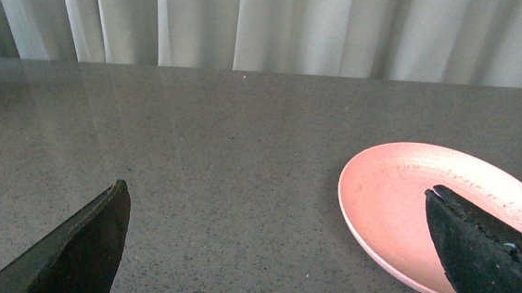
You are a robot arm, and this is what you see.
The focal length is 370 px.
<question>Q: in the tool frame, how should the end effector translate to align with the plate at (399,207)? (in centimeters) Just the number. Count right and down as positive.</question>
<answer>(17.3, 22.9)</answer>
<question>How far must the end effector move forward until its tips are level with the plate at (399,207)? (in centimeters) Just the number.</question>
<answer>23.6</answer>
